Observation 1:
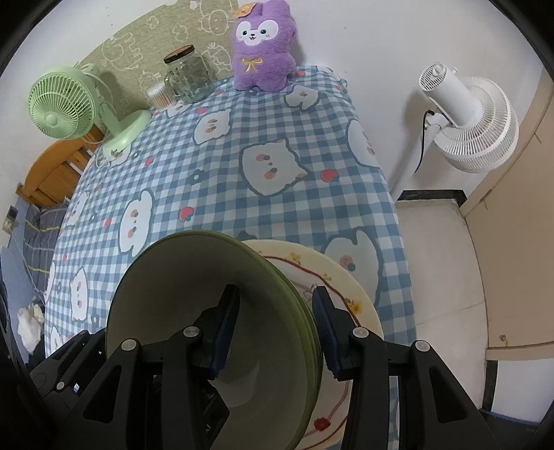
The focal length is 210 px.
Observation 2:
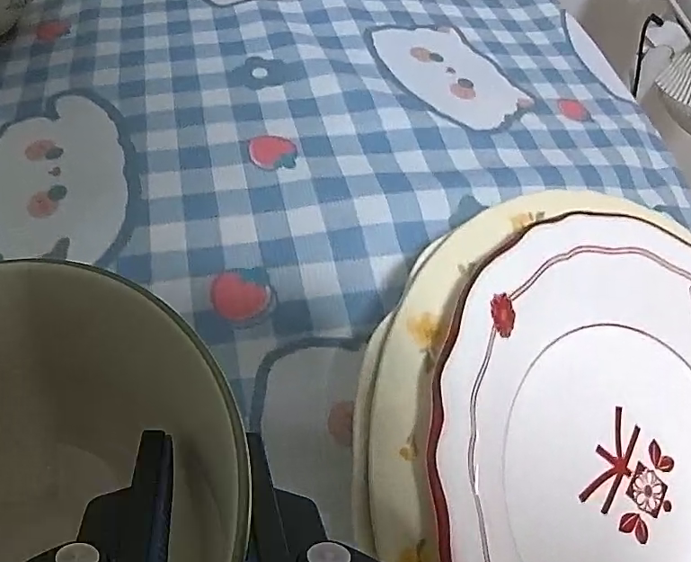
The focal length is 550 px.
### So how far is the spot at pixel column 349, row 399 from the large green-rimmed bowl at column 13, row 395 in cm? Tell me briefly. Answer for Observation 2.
It comes to 11.2 cm.

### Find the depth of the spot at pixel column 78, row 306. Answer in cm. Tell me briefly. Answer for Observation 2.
It's 11.8 cm away.

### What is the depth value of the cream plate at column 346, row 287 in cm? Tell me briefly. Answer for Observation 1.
I'd estimate 15.7 cm.

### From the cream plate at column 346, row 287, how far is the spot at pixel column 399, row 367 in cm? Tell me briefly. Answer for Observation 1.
roughly 9.6 cm

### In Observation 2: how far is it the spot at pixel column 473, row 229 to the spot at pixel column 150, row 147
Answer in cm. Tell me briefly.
roughly 15.3 cm

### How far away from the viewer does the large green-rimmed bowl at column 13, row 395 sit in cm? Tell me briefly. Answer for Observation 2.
I'd say 12.7 cm.

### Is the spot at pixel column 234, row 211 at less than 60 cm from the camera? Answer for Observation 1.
yes

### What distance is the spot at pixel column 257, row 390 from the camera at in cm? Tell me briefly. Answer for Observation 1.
Looks like 10.9 cm.

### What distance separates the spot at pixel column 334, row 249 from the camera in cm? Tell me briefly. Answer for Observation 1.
About 21.7 cm.

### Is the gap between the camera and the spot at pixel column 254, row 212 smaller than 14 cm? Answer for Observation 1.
no

